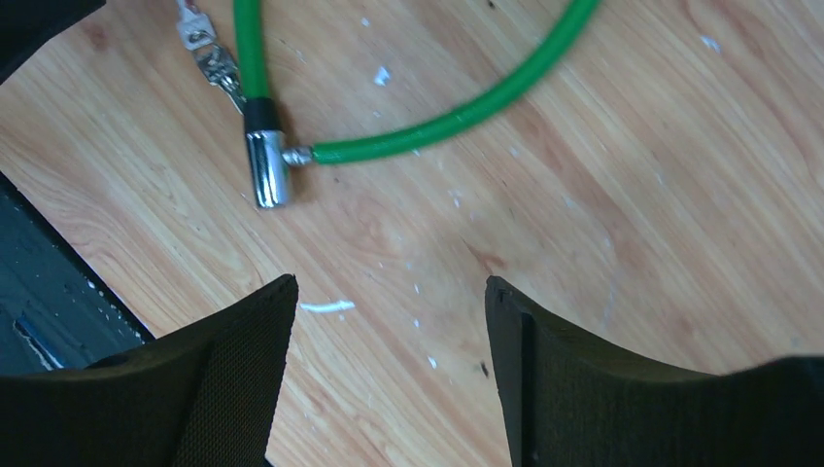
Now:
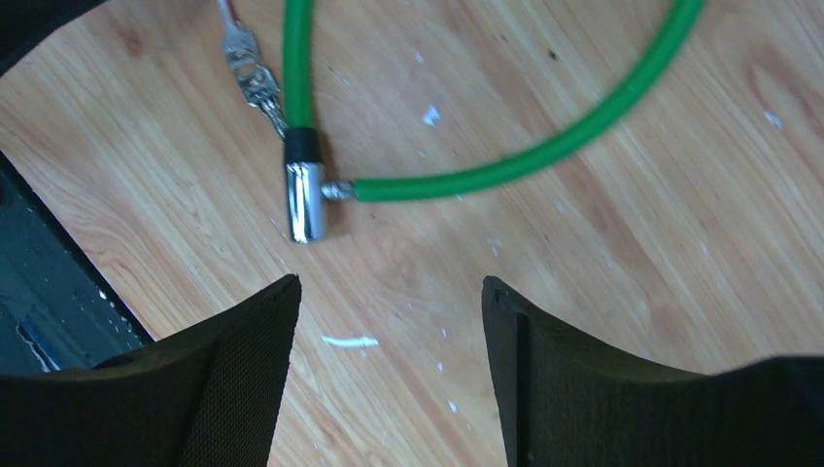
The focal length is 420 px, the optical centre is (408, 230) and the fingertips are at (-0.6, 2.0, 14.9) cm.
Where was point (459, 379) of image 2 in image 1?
[436, 335]
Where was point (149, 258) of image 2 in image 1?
[131, 244]
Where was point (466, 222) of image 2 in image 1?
[426, 176]
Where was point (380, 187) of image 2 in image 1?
[339, 149]
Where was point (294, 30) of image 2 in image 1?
[245, 7]
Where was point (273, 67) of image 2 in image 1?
[229, 45]
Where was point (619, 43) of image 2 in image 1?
out of view
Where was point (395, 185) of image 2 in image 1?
[354, 146]
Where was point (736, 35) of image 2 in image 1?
out of view
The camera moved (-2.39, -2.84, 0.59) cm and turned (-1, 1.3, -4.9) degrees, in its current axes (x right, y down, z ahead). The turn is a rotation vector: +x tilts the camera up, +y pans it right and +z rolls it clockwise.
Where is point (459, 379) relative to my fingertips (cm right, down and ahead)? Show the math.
Match in image 1: (436, 335)
Lens distortion: small
With the camera's turn undone = (436, 335) rotated by (1, -1.3, 4.9) degrees = (418, 329)
Parallax in y = 329 - 379 = -50 px
Pixels from centre = 329 - 230 = 99 px
Depth = (focal length · move down - pixels from centre · move ahead) / parallax = (420 · (-2.84) - 99 · 0.59) / (-50) = (-1192.8 - 58.41) / (-50) = -1251.21 / (-50) = 25.0 cm
Right of the camera = (x - centre x) · depth / focal length = (459 - 408) · 25.0 / 420 = 3.0 cm
Down from the camera = (y - centre y) · depth / focal length = (379 - 230) · 25.0 / 420 = 8.9 cm
From the fingertips = (right, down, depth) - fingertips = (3.0, 8.9, 25.0) - (-0.6, 2.0, 14.9) = (3.6, 6.9, 10.1) cm
Between the fingers? no
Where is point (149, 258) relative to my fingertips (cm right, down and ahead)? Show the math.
Match in image 1: (131, 244)
Lens distortion: small
With the camera's turn undone = (131, 244) rotated by (1, -1.3, 4.9) degrees = (117, 212)
Parallax in y = 212 - 258 = -46 px
Pixels from centre = 212 - 230 = -18 px
Depth = (focal length · move down - pixels from centre · move ahead) / parallax = (420 · (-2.84) - (-18) · 0.59) / (-46) = (-1192.8 - (-10.62)) / (-46) = -1182.18 / (-46) = 25.7 cm
Right of the camera ≈ -16.0 cm
Down from the camera ≈ 1.7 cm
From the fingertips = (right, down, depth) - fingertips = (-16.0, 1.7, 25.7) - (-0.6, 2.0, 14.9) = (-15.4, -0.3, 10.8) cm
Between the fingers? no
